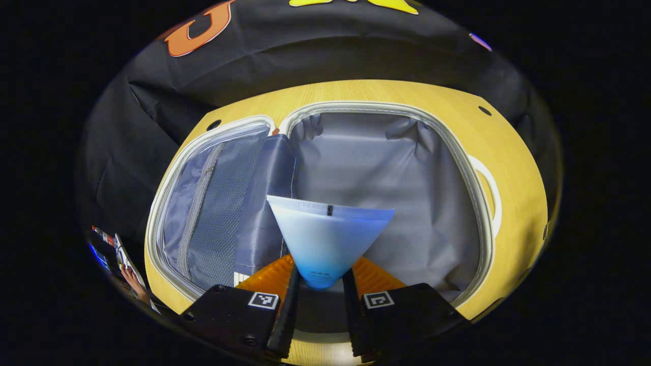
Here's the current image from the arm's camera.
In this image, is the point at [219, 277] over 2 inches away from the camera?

Yep

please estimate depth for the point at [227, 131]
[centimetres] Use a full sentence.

The point at [227, 131] sits 20.2 centimetres from the camera.

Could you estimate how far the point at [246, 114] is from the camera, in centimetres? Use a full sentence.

Measured from the camera, the point at [246, 114] is 34.2 centimetres away.

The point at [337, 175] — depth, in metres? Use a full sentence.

The distance between the lens and the point at [337, 175] is 0.195 metres.

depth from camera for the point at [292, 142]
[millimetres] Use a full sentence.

Relative to the camera, the point at [292, 142] sits at a depth of 179 millimetres.

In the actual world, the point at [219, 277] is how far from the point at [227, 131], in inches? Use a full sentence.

The point at [219, 277] and the point at [227, 131] are 8.7 inches apart.

